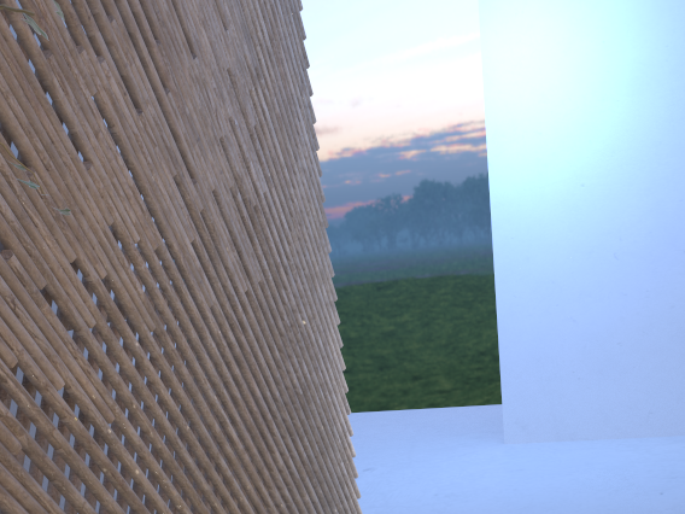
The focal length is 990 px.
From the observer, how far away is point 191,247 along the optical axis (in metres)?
3.30

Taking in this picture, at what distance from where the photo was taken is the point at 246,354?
3.73 metres

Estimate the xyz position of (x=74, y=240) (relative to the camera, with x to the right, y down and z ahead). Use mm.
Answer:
(-598, -19, 2510)

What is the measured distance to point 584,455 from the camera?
872cm

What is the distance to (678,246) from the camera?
9.15 m

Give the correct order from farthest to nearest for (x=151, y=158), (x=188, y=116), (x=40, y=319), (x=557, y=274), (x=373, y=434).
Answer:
(x=373, y=434), (x=557, y=274), (x=188, y=116), (x=151, y=158), (x=40, y=319)

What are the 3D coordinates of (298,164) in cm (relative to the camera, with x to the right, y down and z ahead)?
(-18, -36, 494)

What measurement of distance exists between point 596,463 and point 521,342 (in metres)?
1.60

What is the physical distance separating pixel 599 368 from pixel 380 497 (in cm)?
267

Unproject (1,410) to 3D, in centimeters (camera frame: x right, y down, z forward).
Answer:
(-66, 29, 203)

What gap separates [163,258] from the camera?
3091mm

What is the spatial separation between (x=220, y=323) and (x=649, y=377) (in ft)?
21.6

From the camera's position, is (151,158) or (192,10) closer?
(151,158)

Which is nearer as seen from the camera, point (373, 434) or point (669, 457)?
point (669, 457)

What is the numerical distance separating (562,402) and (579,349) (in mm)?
494

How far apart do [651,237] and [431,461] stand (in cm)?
270

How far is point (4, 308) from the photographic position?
2.13 meters

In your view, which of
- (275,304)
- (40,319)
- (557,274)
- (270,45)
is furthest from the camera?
(557,274)

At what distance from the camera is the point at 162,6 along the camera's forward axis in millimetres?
3402

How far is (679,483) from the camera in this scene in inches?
289

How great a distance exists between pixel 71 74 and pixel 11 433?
94 cm

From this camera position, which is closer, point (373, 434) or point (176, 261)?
point (176, 261)

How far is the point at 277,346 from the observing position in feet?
13.7
